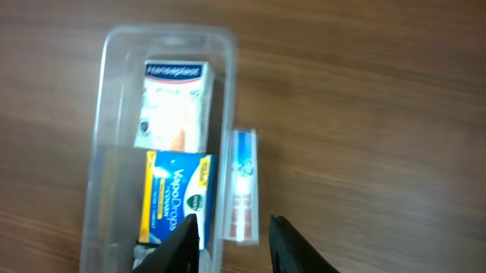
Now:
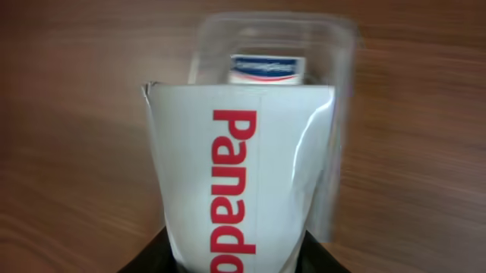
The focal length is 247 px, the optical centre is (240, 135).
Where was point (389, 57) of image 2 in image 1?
[268, 65]
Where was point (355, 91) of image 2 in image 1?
[241, 93]
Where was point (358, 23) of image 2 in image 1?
[244, 34]
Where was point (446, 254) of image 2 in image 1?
[306, 226]
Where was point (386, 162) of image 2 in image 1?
[264, 154]
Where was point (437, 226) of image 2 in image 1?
[300, 205]
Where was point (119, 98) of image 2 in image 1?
[22, 93]
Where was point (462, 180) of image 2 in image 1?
[318, 167]
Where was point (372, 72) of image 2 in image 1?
[254, 77]
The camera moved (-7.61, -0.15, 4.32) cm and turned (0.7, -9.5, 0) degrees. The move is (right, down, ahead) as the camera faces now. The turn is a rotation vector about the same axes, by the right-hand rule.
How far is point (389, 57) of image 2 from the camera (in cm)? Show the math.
Same point in image 1: (268, 65)
Lens distortion: small
Without the rotation = (268, 65) rotated by (-0.7, 9.5, 0) degrees = (311, 66)
Parallax in x = 311 - 389 = -78 px
Pixels from centre = 311 - 240 = 71 px
Depth = (focal length * move right - pixels from centre * move ahead) / parallax = (247 * (-7.61) - 71 * 4.32) / (-78) = (-1879.67 - 306.72) / (-78) = -2186.39 / (-78) = 28.0 cm
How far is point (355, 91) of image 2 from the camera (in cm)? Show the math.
Same point in image 1: (241, 93)
Lens distortion: small
Without the rotation = (241, 93) rotated by (-0.7, 9.5, 0) degrees = (282, 96)
Parallax in x = 282 - 355 = -73 px
Pixels from centre = 282 - 240 = 42 px
Depth = (focal length * move right - pixels from centre * move ahead) / parallax = (247 * (-7.61) - 42 * 4.32) / (-73) = (-1879.67 - 181.44) / (-73) = -2061.11 / (-73) = 28.2 cm
